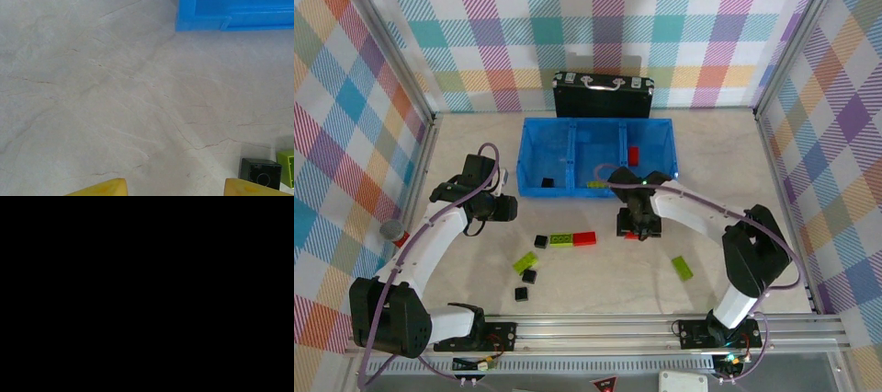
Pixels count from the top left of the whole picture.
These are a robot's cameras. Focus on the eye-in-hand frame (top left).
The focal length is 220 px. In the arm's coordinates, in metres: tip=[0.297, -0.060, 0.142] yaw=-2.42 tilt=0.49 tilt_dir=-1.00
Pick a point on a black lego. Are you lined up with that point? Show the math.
Black lego: at (260, 173)
Spot straight below the gripper: (164, 147)
Offset right in the image ≈ 0.087 m
Offset up in the image ≈ -0.022 m
Image right, in the arm's axes = (cos(yaw), sin(yaw)) = (cos(-2.42), sin(-2.42)) = (-0.751, -0.661)
Image up, in the arm's axes = (-sin(yaw), cos(yaw)) = (0.661, -0.751)
Move = offset right × image right + offset up × image up = 0.087 × (-0.751, -0.661) + (-0.022) × (0.661, -0.751) = (-0.080, -0.041) m
Goal = tip + move = (0.297, -0.060) + (-0.080, -0.041) = (0.217, -0.101) m
Distance to move = √((-0.080)² + (-0.041)²) = 0.090 m
Lined up (within 0.02 m)? 0.090 ≥ 0.02, so no
